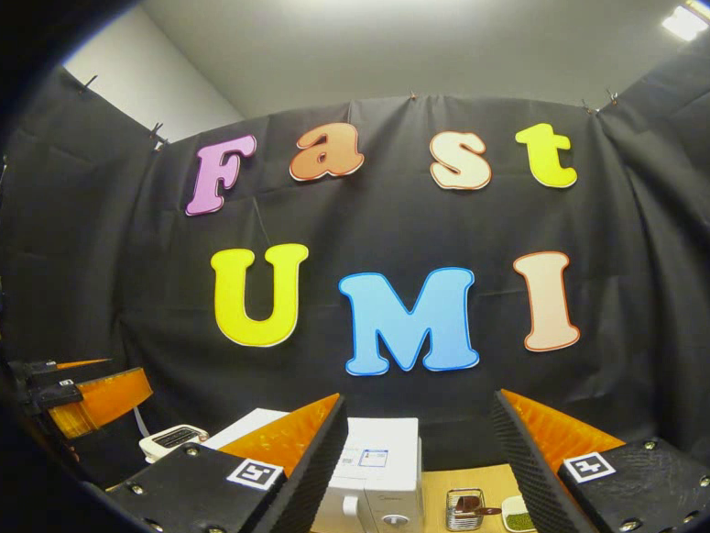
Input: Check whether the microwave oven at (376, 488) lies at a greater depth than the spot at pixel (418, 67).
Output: No
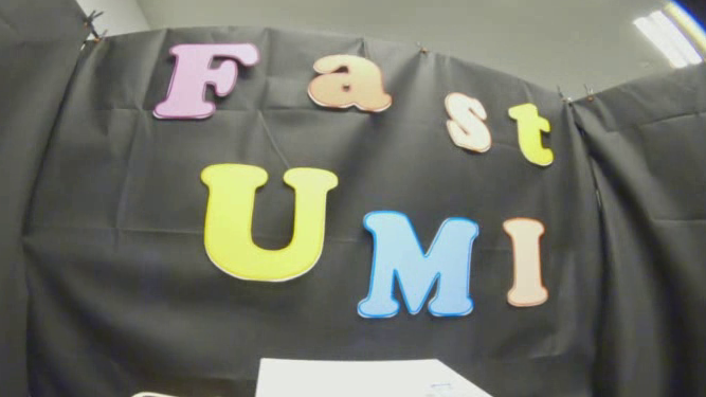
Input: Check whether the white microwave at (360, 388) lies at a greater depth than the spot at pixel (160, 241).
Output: No
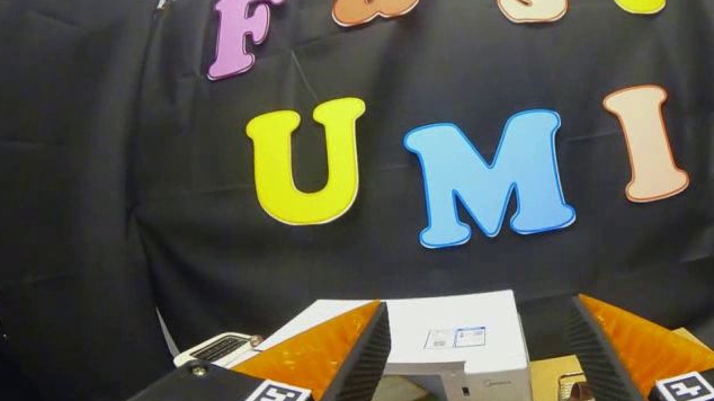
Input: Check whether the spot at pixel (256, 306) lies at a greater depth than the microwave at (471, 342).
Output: Yes
